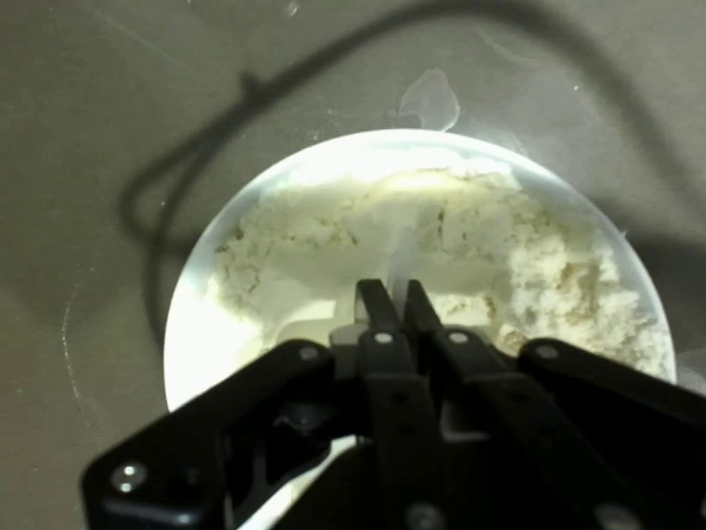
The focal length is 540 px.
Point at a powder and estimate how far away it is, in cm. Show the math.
Position in the image: (513, 267)
Edges: (215, 264), (619, 276)
Apparent size = √((619 - 215)² + (276 - 264)²) = 404 px
Physical size ≈ 13.0 cm
Depth = focal length × physical size / apparent size = 540 × 13.0 / 404 = 17.4 cm
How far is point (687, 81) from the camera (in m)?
0.21
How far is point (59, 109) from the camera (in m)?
0.27
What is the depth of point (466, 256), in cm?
17.7
